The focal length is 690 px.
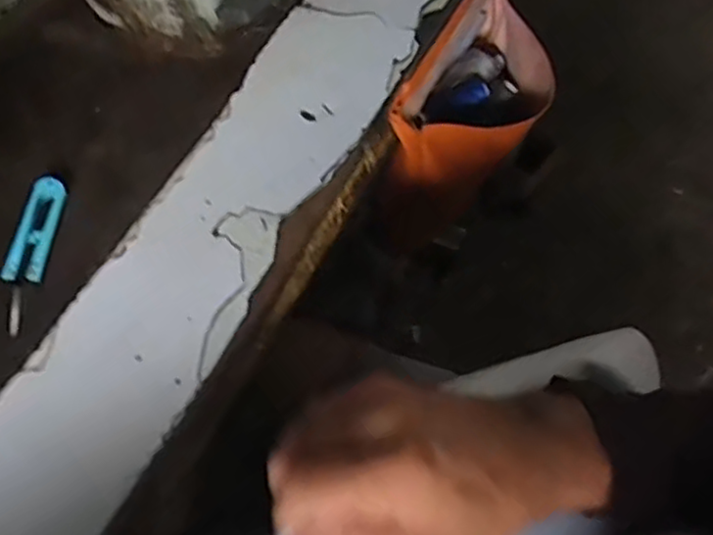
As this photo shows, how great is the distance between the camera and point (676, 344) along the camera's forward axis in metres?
1.171

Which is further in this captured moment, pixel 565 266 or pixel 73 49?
pixel 565 266

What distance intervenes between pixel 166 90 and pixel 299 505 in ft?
1.072

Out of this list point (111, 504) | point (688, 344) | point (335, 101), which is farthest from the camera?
point (688, 344)

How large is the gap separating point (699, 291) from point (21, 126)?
109.6 cm

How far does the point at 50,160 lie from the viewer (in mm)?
473

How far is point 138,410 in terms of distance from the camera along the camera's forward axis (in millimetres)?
389

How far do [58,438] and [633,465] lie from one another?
0.321m

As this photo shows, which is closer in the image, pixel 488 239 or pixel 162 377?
pixel 162 377

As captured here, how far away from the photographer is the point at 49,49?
516 millimetres

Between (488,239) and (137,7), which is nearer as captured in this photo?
(137,7)

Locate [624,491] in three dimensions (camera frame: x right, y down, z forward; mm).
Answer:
(157, 131, 410)

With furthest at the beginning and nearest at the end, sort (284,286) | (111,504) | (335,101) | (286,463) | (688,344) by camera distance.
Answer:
(688,344) > (335,101) > (284,286) > (111,504) > (286,463)

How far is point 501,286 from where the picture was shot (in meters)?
1.237

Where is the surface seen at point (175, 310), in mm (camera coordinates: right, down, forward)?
(-107, 25, 416)

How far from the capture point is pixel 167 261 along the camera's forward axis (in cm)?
42.9

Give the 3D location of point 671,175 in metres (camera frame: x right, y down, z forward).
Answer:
(0.575, -0.167, 1.245)

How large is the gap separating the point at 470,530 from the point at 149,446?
180mm

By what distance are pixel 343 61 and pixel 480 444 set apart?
297 mm

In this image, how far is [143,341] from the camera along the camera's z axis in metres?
0.408

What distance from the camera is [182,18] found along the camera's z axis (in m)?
0.473

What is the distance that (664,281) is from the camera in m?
1.180

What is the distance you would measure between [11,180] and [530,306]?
0.949 metres
